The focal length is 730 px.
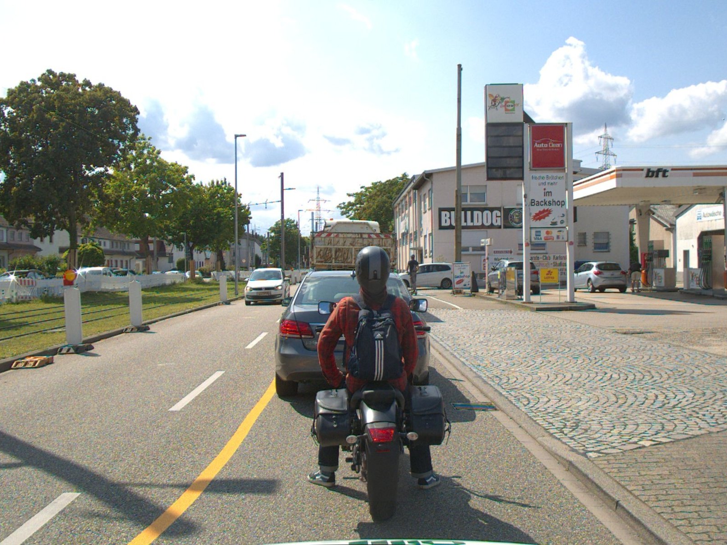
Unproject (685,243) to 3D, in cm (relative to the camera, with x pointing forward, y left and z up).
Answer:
(4881, -2149, 185)

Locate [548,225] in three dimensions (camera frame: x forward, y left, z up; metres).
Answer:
(25.69, -6.49, 1.57)

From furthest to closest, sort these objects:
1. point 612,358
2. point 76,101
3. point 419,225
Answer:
point 419,225, point 76,101, point 612,358

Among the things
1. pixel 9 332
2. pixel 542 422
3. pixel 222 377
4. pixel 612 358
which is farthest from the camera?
pixel 9 332

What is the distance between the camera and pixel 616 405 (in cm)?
787

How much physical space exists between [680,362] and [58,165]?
124 feet

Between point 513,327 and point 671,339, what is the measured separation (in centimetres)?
419

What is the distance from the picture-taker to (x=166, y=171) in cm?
5738

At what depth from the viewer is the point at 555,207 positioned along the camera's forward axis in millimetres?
25712

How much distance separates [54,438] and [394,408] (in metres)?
3.97

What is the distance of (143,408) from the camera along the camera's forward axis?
8038 mm

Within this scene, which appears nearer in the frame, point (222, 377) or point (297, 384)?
point (297, 384)

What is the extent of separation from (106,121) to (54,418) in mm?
34514

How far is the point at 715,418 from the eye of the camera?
7.02 m

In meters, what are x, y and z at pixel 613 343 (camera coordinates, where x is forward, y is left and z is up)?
(13.43, -4.59, -1.24)

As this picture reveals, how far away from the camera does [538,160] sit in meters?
25.6

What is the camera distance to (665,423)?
6.99m

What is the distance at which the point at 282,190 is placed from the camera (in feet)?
229

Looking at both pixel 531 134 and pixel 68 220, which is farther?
pixel 68 220

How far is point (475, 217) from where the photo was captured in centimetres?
4976

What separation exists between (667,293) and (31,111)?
33150 millimetres

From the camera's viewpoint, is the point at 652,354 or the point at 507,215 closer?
the point at 652,354

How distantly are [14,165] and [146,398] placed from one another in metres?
35.0
